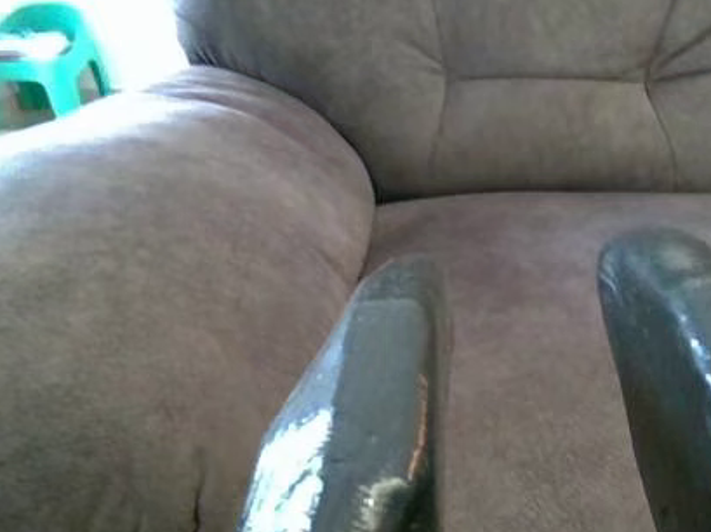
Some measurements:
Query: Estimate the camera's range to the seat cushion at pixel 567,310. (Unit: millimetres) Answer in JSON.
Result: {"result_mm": 488}
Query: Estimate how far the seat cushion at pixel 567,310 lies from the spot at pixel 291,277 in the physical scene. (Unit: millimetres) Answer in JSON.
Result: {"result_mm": 201}
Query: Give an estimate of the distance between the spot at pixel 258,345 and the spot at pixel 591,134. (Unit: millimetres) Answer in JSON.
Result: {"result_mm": 535}
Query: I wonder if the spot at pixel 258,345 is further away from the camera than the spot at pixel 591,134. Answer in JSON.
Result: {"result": false}
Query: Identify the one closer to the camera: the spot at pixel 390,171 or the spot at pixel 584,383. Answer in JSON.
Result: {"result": "spot at pixel 584,383"}
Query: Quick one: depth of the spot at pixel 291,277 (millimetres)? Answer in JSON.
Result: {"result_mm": 430}
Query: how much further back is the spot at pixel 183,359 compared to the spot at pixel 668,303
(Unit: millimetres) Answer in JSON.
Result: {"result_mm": 249}
